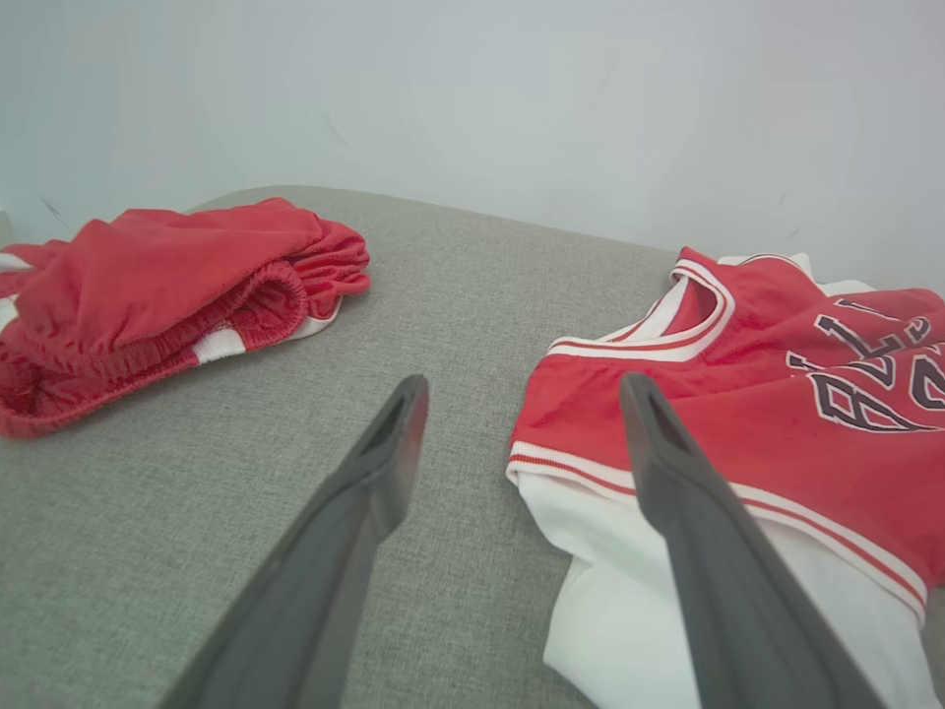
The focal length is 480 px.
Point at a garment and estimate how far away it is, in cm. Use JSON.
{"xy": [73, 318], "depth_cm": 17.8}
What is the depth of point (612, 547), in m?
0.17
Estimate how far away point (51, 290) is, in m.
0.17
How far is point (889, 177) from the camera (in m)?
0.54
